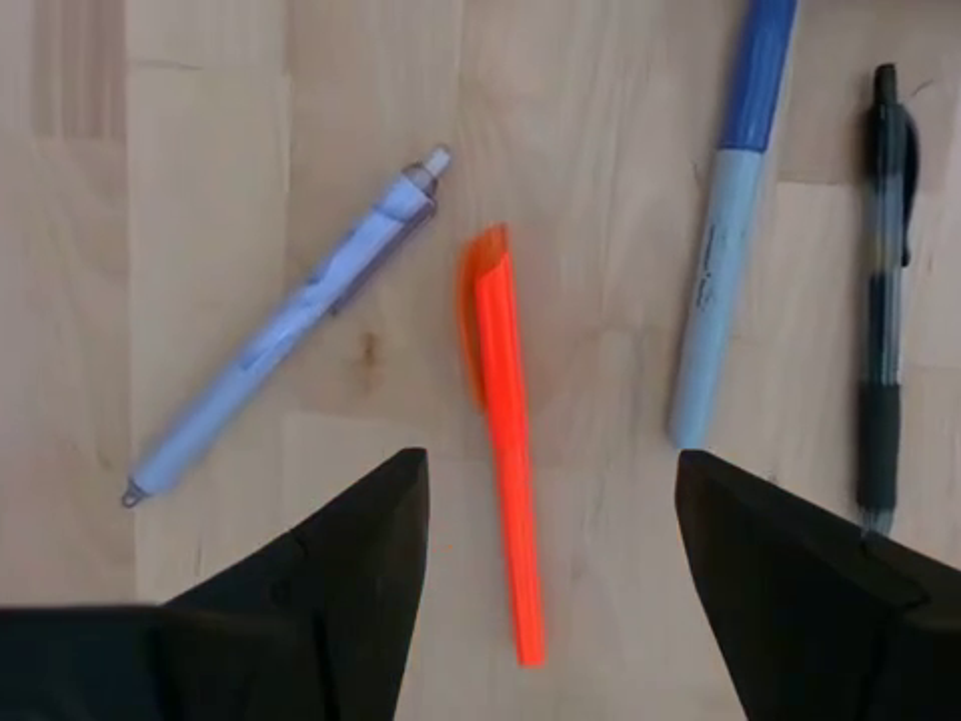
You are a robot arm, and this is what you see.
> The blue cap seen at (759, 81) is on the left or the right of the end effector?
Right.
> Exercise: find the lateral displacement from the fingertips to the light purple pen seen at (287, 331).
Left: 2.7 inches.
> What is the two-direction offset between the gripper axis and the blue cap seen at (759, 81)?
Right: 2.5 inches and up: 2.6 inches.
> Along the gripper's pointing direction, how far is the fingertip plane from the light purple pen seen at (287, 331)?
About 3.3 inches.
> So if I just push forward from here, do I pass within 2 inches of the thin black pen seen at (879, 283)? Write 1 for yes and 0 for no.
0
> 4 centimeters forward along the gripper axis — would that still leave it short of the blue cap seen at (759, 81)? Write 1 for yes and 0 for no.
1
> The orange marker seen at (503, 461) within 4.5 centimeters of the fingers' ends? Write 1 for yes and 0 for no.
0
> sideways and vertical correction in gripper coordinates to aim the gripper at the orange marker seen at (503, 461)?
Left: 0.2 inches and down: 1.7 inches.
